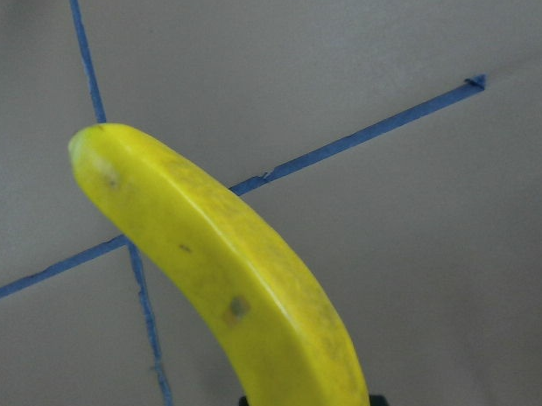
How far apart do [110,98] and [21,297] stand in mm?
201

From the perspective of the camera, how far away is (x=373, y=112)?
1.018 ft

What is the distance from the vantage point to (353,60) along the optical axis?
1.061 ft

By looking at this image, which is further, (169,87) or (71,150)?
(169,87)

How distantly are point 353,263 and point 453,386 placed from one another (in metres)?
0.100

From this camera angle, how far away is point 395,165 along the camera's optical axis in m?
0.298

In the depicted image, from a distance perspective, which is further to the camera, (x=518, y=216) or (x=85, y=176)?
(x=518, y=216)

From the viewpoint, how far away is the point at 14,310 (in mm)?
370

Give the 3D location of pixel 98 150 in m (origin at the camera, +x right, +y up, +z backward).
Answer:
(-0.062, 0.019, -0.146)

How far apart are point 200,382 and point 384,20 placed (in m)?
0.318

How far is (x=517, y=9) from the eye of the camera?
29.4cm

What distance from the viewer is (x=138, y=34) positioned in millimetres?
392

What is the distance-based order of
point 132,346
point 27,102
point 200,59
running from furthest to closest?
1. point 27,102
2. point 200,59
3. point 132,346

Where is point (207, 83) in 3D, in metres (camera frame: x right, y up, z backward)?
(-0.057, 0.106, -0.359)

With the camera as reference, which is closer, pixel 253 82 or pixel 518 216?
pixel 518 216

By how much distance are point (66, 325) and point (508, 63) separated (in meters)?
0.408

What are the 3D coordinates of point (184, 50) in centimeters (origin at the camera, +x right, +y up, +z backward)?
(-8.0, 14.1, -37.3)

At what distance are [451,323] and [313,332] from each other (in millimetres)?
193

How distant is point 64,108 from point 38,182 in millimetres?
76

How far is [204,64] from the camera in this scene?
36.4 centimetres

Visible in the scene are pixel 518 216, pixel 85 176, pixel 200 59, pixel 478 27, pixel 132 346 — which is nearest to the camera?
pixel 85 176

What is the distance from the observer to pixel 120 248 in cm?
35.1

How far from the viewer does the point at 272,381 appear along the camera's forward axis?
116 mm
